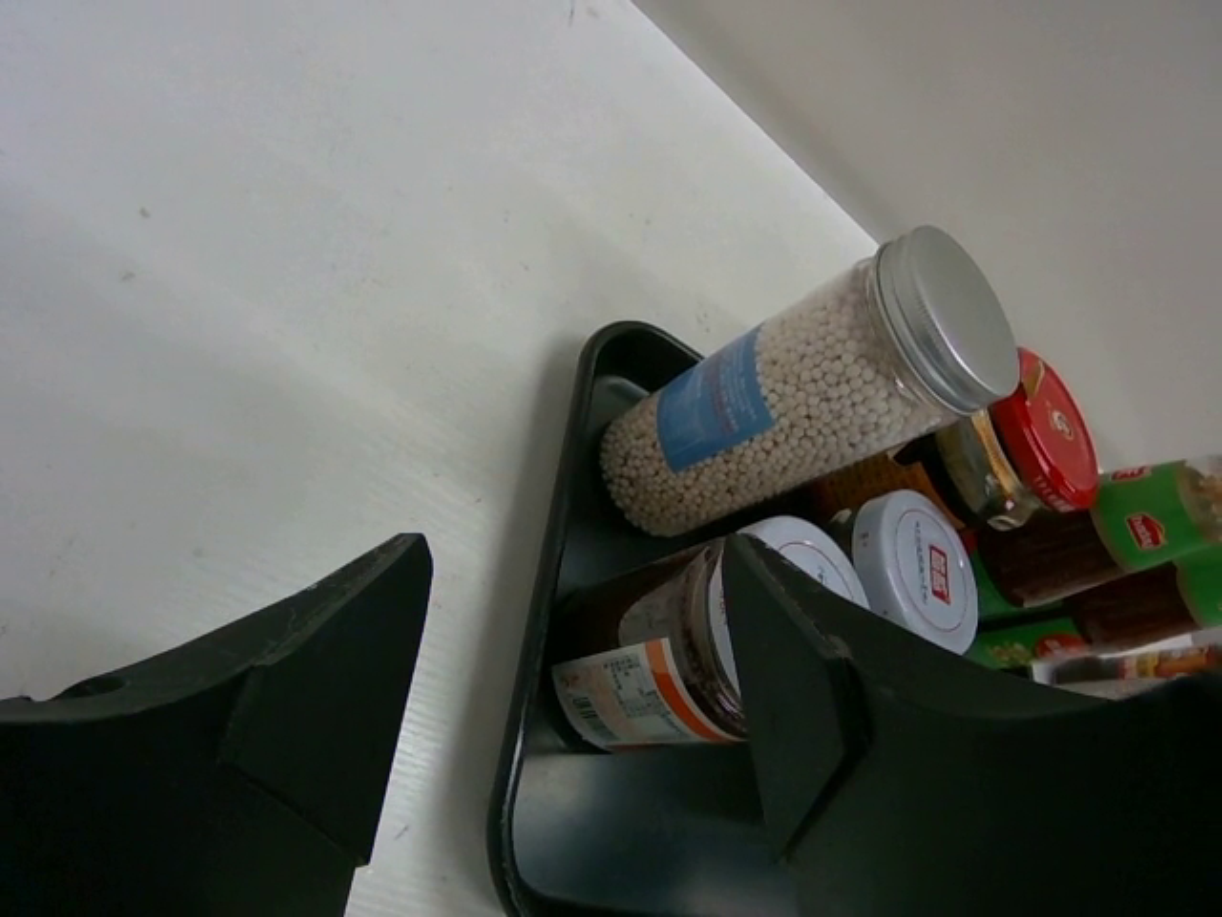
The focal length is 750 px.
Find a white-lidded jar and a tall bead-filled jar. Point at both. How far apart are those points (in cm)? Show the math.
White-lidded jar: pixel (642, 654), depth ≈ 22.2 cm
Tall bead-filled jar: pixel (898, 348), depth ≈ 21.0 cm
Offset in the image plane ≈ 11.5 cm
Depth offset = 22.2 - 21.0 = 1.2 cm
Straight-line distance = √(offset in the image plane² + depth offset²) = √(11.5² + 1.2²) = 11.6 cm
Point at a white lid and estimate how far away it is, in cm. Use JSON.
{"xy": [909, 554], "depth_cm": 25.9}
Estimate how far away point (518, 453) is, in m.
0.29
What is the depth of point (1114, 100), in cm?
48.2
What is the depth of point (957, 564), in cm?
27.7
